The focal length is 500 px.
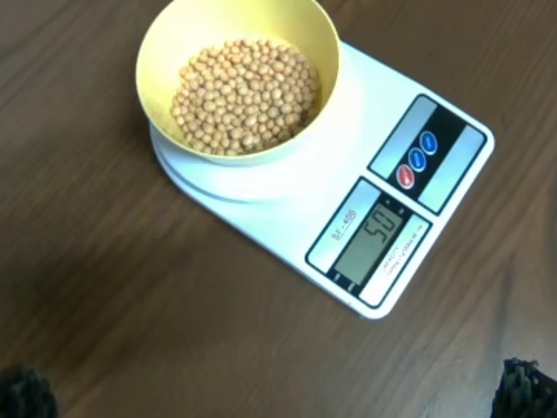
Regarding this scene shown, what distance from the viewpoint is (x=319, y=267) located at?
1.012 feet

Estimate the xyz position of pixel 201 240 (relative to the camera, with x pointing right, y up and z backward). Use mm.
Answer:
(-52, -22, -341)

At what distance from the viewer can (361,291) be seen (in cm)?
30.5

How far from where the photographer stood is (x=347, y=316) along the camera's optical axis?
0.317 m

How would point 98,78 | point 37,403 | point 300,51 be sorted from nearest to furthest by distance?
point 37,403, point 300,51, point 98,78

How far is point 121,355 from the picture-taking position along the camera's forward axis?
32.0cm

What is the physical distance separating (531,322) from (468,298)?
4.0 centimetres

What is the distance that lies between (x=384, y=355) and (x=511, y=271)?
9.7cm

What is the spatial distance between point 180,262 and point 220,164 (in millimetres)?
79

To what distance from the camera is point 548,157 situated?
34.1 cm

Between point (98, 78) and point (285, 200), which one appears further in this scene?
point (98, 78)

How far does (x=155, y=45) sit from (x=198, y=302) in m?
0.163

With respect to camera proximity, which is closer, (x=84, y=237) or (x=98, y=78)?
(x=84, y=237)

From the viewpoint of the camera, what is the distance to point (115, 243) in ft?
1.133

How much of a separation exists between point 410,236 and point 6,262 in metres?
0.275

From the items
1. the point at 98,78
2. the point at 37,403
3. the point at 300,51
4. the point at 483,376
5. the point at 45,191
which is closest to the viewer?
the point at 37,403

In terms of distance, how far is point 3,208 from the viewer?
0.361m

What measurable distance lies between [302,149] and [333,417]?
0.162m

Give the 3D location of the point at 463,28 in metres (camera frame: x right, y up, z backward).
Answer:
(0.139, 0.135, -0.380)

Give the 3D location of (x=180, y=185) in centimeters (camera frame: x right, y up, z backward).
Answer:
(-6.5, 1.6, -33.1)

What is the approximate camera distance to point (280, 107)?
0.315m

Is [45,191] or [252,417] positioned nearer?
[252,417]

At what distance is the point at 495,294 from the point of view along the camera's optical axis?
0.314m
